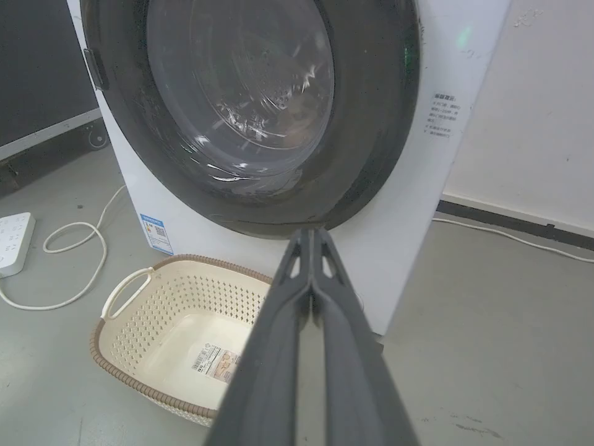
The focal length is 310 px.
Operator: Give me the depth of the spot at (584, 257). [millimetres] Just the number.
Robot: 830
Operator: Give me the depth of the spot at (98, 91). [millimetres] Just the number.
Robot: 520
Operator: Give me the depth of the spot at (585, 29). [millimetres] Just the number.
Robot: 604
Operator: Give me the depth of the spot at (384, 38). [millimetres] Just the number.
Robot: 279
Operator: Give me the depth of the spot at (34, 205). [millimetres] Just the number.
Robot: 979
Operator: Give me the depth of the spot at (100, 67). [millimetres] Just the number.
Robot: 455
